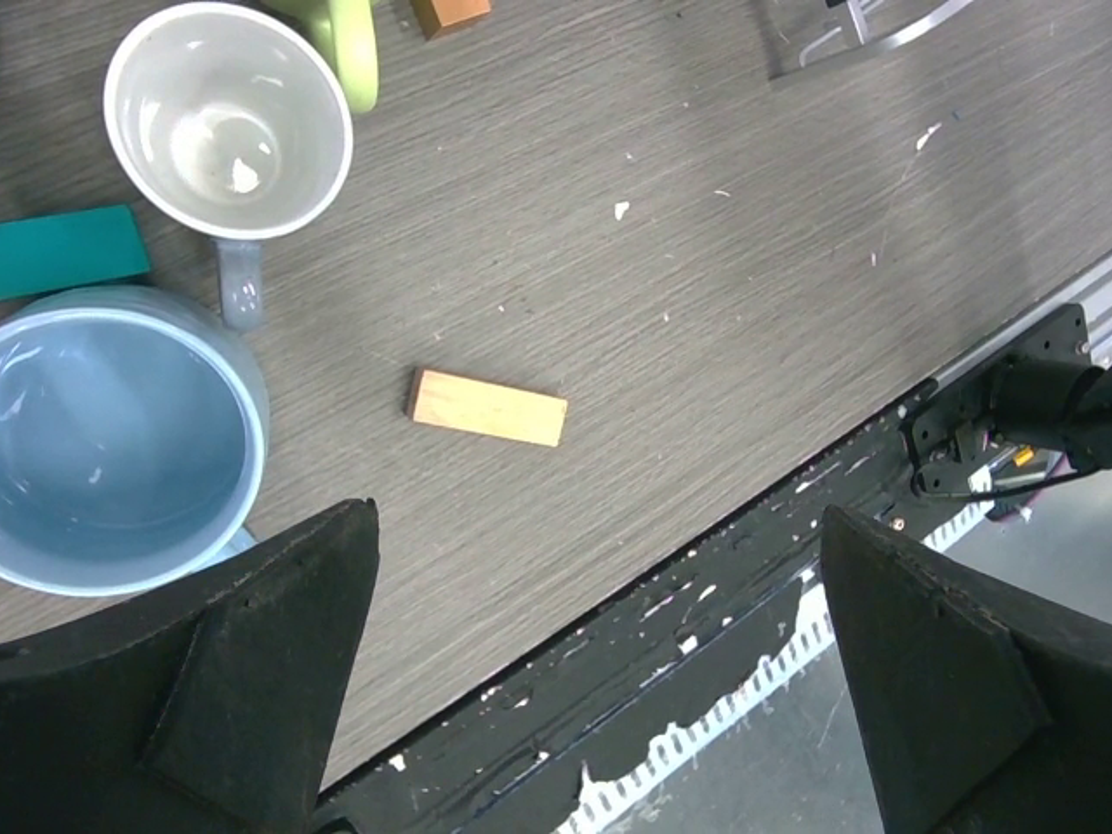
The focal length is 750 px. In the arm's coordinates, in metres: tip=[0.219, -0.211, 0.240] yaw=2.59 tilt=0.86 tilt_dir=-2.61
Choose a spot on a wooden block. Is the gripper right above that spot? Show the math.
Wooden block: pixel (464, 403)
Spot straight below the gripper: (369, 399)
Offset right in the picture ~ 0.042 m
Offset up in the picture ~ -0.003 m
Picture right, in the arm's axes = (cos(yaw), sin(yaw)) = (cos(2.59), sin(2.59)) = (-0.852, 0.524)
Picture up, in the arm's axes = (-sin(yaw), cos(yaw)) = (-0.524, -0.852)
Move = offset right * picture right + offset up * picture up = 0.042 * (-0.852, 0.524) + (-0.003) * (-0.524, -0.852) = (-0.034, 0.025) m
New position = tip + move = (0.219, -0.211) + (-0.034, 0.025) = (0.185, -0.186) m
Length of the move = sqrt((-0.034)**2 + 0.025**2) = 0.042 m
Lined up (within 0.02 m)? 0.042 >= 0.02, so no
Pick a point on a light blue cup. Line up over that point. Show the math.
Light blue cup: pixel (91, 438)
Spot straight below the gripper: (369, 399)
Offset right in the picture ~ -0.107 m
Offset up in the picture ~ -0.009 m
Picture right, in the arm's axes = (cos(yaw), sin(yaw)) = (cos(2.59), sin(2.59)) = (-0.852, 0.524)
Picture up, in the arm's axes = (-sin(yaw), cos(yaw)) = (-0.524, -0.852)
Move = offset right * picture right + offset up * picture up = -0.107 * (-0.852, 0.524) + (-0.009) * (-0.524, -0.852) = (0.096, -0.048) m
New position = tip + move = (0.219, -0.211) + (0.096, -0.048) = (0.315, -0.259) m
Length of the move = sqrt(0.096**2 + (-0.048)**2) = 0.107 m
Lined up before the move (within 0.02 m)? 0.107 >= 0.02, so no
